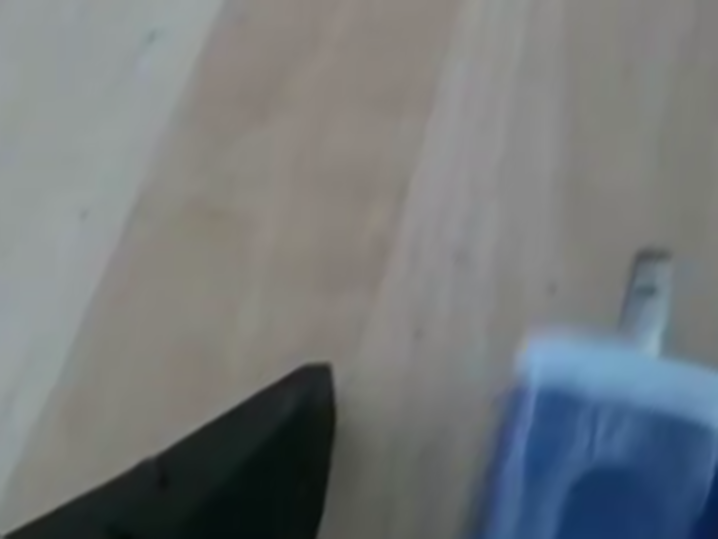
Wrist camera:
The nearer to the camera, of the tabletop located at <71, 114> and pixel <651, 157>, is pixel <651, 157>.
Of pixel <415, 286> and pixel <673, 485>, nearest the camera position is pixel <673, 485>.
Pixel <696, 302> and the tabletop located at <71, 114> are 11.8 centimetres apart.
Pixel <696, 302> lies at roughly 11.1 centimetres from the camera.
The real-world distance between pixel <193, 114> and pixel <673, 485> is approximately 10.4 centimetres.
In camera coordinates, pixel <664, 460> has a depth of 8.7 centimetres.
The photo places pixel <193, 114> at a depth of 14.1 centimetres.
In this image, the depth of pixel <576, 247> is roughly 11.8 centimetres.
